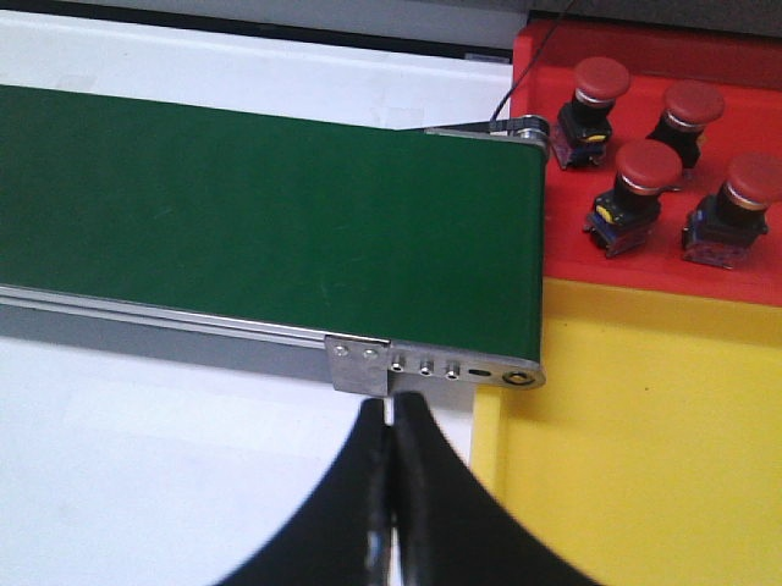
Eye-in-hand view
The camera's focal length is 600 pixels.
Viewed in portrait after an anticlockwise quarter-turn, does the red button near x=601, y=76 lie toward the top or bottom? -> Top
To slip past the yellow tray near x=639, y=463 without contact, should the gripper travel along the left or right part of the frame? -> Left
